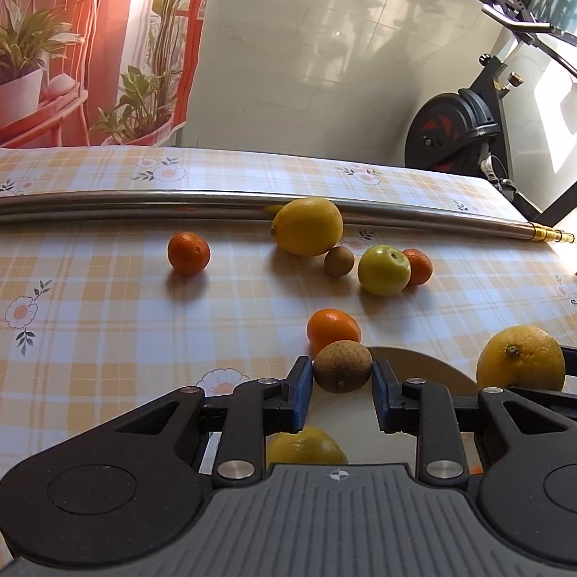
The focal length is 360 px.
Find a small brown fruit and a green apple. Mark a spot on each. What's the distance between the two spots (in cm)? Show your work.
Small brown fruit: pixel (342, 366), depth ≈ 13.6 cm
Green apple: pixel (384, 270), depth ≈ 30.1 cm
Offset across the image ≈ 5.7 cm
Depth offset = 30.1 - 13.6 = 16.5 cm
Distance = √(offset across the image² + depth offset²) = √(5.7² + 16.5²) = 17.5 cm
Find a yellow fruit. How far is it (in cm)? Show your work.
Pixel: (308, 227)
Edges: (271, 234), (342, 220)
Size in the image = √((342 - 271)² + (234 - 220)²) = 72 px
Real size ≈ 6.4 cm
Depth = focal length · real size / size in the image = 360 · 6.4 / 72 = 32.0 cm
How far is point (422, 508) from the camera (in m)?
0.050
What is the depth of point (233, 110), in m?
1.231
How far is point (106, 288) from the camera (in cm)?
23.5
